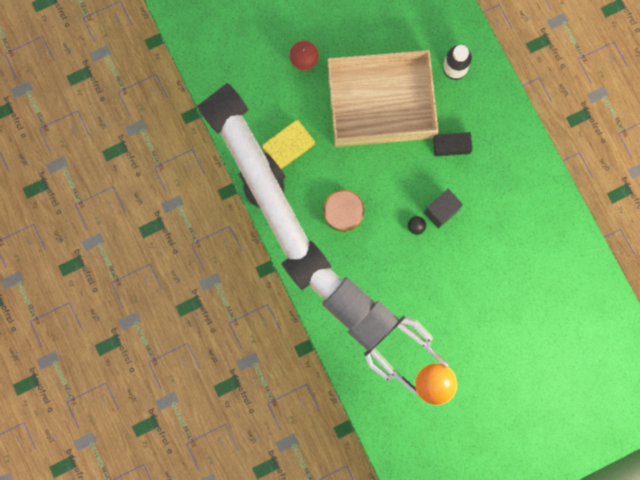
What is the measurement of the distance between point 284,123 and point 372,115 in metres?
0.19

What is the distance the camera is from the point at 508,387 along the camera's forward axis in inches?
95.38

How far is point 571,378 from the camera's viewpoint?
2.43 meters

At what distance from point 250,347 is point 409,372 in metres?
0.75

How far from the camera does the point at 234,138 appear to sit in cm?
215.7

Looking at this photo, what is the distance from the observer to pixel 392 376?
7.360 feet

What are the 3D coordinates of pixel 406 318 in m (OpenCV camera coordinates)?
(0.162, 0.147, 2.198)

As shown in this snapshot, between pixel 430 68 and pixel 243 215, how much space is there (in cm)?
85.2

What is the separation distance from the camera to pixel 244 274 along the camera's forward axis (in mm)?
3116

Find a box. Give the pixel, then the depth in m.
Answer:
(452, 144), 2.468 m

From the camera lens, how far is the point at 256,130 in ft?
8.23

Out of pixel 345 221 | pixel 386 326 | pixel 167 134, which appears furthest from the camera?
pixel 167 134

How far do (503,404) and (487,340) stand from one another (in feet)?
0.44

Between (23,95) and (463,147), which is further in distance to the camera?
(23,95)

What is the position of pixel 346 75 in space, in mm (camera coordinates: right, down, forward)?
(57, -354, 2527)

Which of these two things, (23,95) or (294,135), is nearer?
(294,135)

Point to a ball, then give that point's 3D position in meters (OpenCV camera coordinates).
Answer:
[416, 225], at (0.200, -0.030, 2.437)

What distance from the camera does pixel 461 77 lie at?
252.3cm

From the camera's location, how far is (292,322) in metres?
3.10
